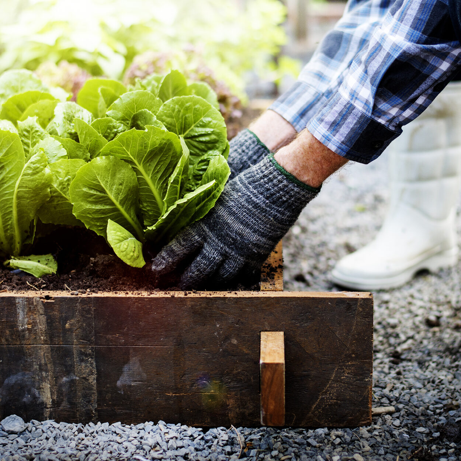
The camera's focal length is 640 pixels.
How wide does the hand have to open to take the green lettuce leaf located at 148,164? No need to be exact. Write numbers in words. one hundred millimetres
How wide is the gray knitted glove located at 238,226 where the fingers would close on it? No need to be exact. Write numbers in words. ninety-five millimetres
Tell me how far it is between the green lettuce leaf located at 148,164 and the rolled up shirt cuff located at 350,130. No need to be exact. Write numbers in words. two hundred forty-eight millimetres
